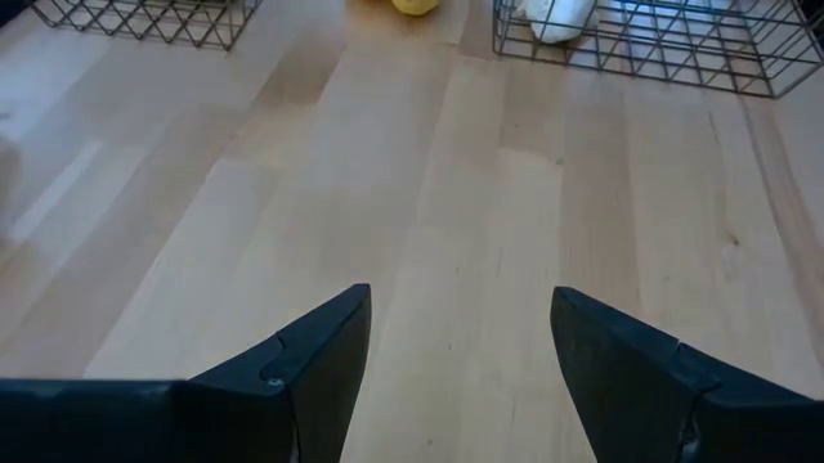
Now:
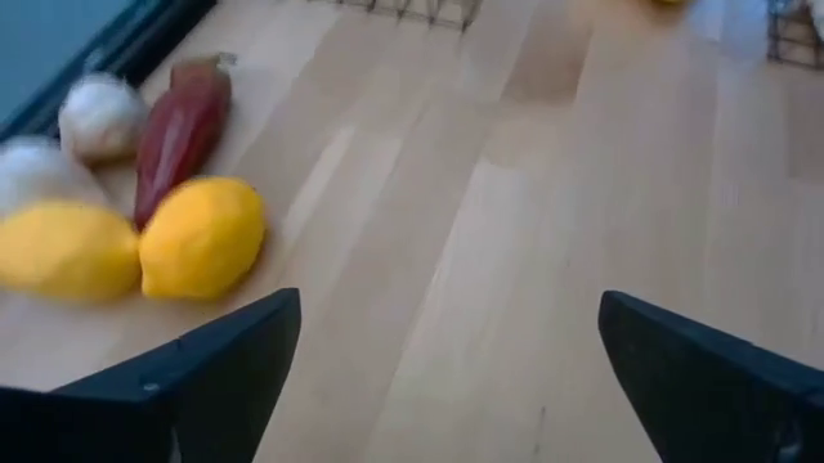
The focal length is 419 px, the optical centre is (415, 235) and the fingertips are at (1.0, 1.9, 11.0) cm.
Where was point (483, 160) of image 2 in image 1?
[223, 158]
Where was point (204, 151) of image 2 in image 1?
out of view
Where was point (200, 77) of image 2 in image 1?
out of view
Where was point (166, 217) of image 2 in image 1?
out of view
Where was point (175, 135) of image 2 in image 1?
out of view
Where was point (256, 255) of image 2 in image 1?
out of view
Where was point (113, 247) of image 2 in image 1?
out of view
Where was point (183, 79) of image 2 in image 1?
out of view
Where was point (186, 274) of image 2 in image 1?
out of view
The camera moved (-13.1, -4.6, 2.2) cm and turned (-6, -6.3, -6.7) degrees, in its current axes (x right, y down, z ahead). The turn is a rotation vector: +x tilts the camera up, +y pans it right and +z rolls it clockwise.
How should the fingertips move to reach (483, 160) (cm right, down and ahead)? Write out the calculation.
Same point in image 1: (223, 158)
Lens distortion: small
With the camera's turn undone = (223, 158) rotated by (6, 6.3, 6.7) degrees = (284, 97)
Parallax in x = 284 - 483 = -199 px
Pixels from centre = 284 - 415 = -131 px
Depth = (focal length × move right - pixels from centre × move ahead) / parallax = (419 × (-13.1) - (-131) × 2.2) / (-199) = (-5488.9 - (-288.2)) / (-199) = -5200.7 / (-199) = 26.1 cm
Right of the camera = (x - centre x) × depth / focal length = (483 - 415) × 26.1 / 419 = 4.2 cm
Down from the camera = (y - centre y) × depth / focal length = (160 - 235) × 26.1 / 419 = -4.7 cm
From the fingertips = (right, down, depth) - fingertips = (4.2, -4.7, 26.1) - (1.0, 1.9, 11.0) = (3.2, -6.6, 15.1) cm
Between the fingers? no
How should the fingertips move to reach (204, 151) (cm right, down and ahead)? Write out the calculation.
Same point in image 1: out of view, so can't triangulate
Depth ≈ 25.5 cm
Right of the camera ≈ -13.0 cm
Down from the camera ≈ -5.2 cm
From the fingertips = (right, down, depth) - fingertips = (-13.0, -5.2, 25.5) - (1.0, 1.9, 11.0) = (-14.0, -7.1, 14.5) cm
Between the fingers? no
